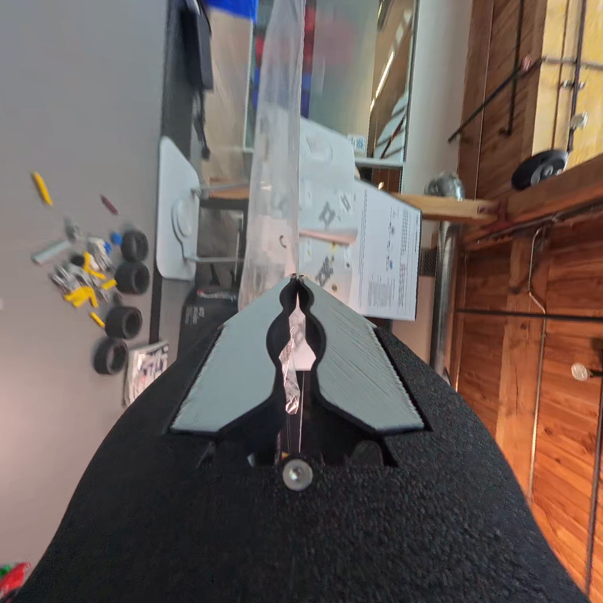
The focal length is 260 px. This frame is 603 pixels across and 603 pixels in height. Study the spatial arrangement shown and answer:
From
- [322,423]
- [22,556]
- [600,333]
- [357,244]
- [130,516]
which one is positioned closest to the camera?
[130,516]

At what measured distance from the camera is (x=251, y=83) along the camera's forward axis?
4140mm

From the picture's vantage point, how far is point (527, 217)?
95.26 inches

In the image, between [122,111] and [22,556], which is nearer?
[22,556]

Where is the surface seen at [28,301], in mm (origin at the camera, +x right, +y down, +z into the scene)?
(-239, 0, 230)

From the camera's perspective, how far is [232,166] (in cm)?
341.6

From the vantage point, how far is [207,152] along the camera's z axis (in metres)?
0.602

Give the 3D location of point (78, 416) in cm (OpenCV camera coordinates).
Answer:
(-24.9, 12.9, 29.1)

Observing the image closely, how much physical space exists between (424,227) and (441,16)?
9.971ft

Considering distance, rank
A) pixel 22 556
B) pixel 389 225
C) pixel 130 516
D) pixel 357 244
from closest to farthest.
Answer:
pixel 130 516, pixel 22 556, pixel 357 244, pixel 389 225

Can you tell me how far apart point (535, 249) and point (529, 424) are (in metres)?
1.786

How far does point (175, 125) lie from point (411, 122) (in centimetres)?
453.2

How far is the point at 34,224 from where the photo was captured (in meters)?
0.233

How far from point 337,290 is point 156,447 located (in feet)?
1.575

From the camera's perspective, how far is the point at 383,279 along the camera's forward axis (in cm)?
61.7

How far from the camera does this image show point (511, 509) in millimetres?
50

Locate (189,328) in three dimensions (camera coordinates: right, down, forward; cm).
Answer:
(-23.0, 5.6, 54.3)

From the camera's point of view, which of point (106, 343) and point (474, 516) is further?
point (106, 343)

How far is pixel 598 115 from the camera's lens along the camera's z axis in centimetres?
266.3

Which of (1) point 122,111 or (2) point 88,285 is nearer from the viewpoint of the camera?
(2) point 88,285

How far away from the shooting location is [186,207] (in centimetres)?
50.6

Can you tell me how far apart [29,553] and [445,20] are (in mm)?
6107

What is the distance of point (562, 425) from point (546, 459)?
41.5 centimetres
